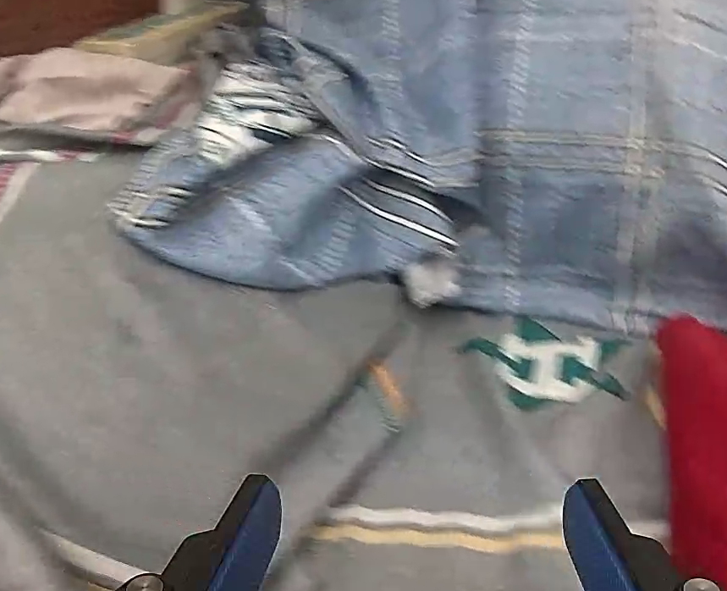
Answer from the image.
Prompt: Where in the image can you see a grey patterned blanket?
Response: x=172, y=384

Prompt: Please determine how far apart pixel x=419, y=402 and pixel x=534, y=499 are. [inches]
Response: ~3.3 in.

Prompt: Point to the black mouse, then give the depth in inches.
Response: I can't spot any black mouse.

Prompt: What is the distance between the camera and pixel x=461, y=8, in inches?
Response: ~10.6 in.

